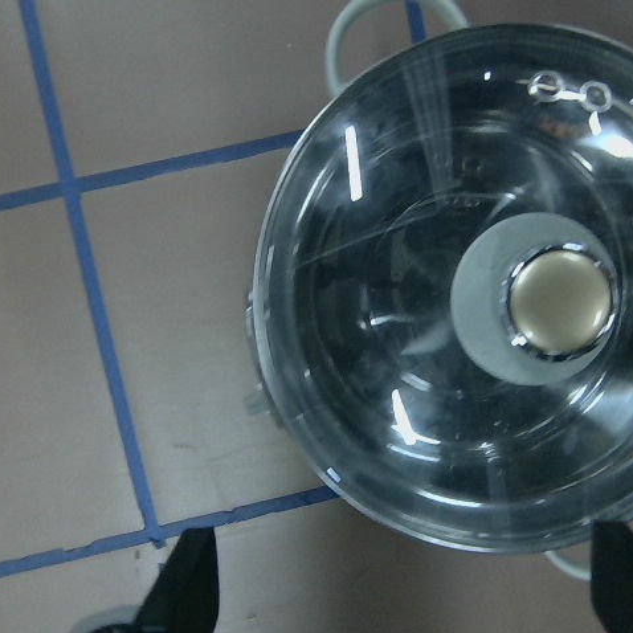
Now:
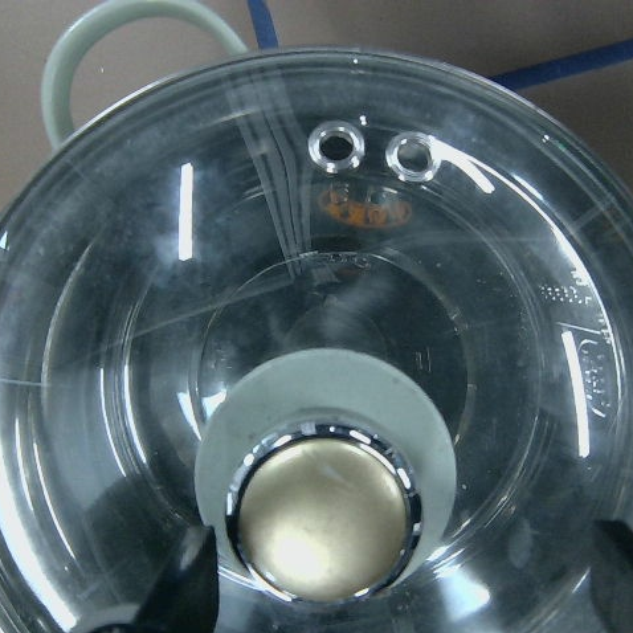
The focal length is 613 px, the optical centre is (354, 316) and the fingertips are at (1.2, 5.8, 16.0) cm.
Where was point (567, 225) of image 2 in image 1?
out of view
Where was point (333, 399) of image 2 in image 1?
[544, 236]
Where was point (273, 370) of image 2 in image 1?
[502, 226]
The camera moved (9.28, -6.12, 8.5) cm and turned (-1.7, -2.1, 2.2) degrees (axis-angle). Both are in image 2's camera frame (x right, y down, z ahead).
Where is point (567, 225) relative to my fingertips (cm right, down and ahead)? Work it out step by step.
In image 1: out of view, so can't triangulate
Depth by eye ≈ 19.2 cm
Right of the camera = (x - centre x) × depth / focal length = (567 - 354) × 19.2 / 613 = 6.7 cm
Down from the camera = (y - centre y) × depth / focal length = (225 - 316) × 19.2 / 613 = -2.9 cm
Offset = (right, down, depth) - fingertips = (6.7, -2.9, 19.2) - (1.2, 5.8, 16.0) = (5.5, -8.7, 3.2) cm
Between the fingers? no
